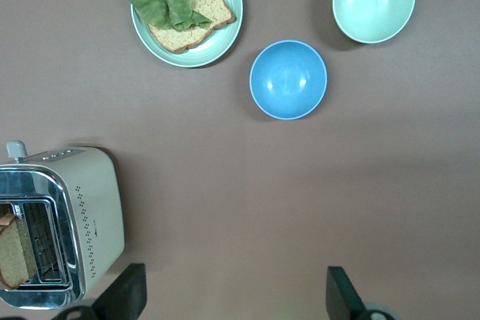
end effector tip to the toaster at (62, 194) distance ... 41.0 cm
